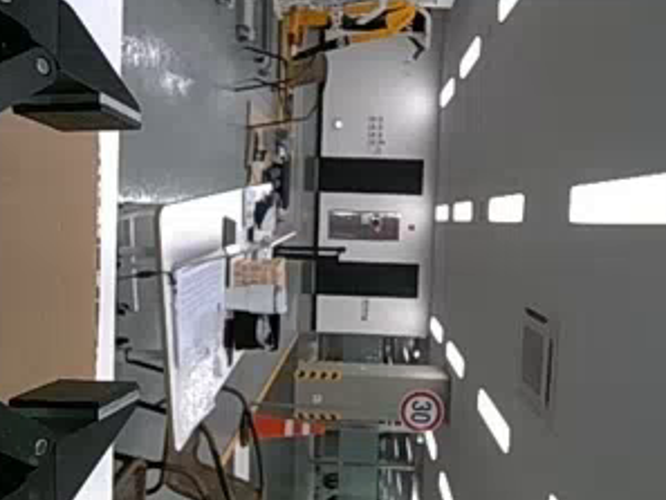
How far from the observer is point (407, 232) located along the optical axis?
29.191ft

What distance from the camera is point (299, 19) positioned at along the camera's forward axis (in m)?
5.935

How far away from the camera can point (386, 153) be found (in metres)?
8.846

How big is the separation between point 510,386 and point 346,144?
5.462 metres

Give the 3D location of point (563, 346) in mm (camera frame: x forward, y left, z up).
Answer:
(3580, -1747, -730)

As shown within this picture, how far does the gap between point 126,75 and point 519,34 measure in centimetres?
426.2

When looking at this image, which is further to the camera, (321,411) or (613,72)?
(321,411)

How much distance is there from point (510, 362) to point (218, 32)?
13.149ft

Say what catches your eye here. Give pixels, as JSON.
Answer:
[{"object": "cardboard box", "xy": [34, 258]}]

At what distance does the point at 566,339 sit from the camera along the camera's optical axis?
3.556 m

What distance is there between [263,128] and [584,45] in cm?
292.6

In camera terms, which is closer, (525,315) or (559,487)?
(559,487)

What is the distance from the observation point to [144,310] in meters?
2.537

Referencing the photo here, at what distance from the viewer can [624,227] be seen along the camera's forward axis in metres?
2.825

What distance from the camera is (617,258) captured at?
113.63 inches

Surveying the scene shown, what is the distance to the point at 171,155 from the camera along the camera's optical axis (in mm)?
2913

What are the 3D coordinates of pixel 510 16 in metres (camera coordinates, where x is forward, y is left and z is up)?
(5.397, -2.000, 2.636)

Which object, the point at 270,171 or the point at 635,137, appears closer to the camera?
the point at 635,137
